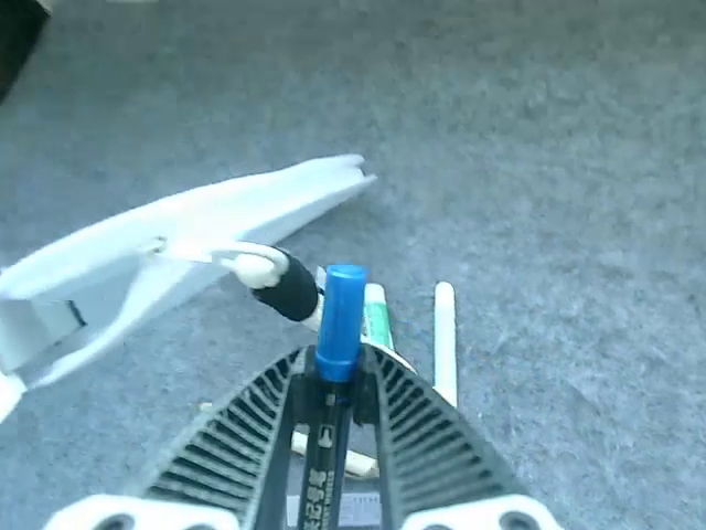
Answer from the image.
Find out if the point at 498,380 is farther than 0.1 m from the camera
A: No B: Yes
B: Yes
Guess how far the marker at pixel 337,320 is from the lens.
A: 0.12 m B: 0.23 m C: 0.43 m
A: 0.12 m
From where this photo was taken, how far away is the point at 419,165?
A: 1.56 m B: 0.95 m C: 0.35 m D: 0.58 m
C: 0.35 m
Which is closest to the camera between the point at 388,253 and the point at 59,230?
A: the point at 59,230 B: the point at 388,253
B: the point at 388,253
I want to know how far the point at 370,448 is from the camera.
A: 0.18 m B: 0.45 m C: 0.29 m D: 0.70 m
C: 0.29 m
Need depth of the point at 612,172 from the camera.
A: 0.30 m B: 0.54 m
A: 0.30 m
